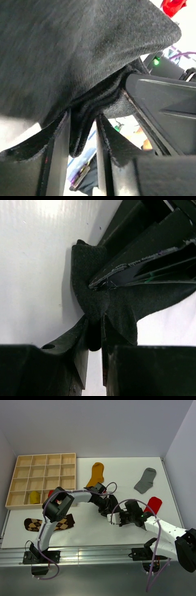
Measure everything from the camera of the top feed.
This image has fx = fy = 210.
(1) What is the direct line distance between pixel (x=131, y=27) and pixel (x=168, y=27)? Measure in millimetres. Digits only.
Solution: 26
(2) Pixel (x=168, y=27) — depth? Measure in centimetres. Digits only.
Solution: 14.3
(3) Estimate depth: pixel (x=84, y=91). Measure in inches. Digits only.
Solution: 6.0
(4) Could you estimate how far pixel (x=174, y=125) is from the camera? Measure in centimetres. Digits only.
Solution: 15.5
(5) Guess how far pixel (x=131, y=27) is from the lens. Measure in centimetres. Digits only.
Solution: 14.2
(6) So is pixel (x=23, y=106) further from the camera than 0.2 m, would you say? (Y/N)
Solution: N
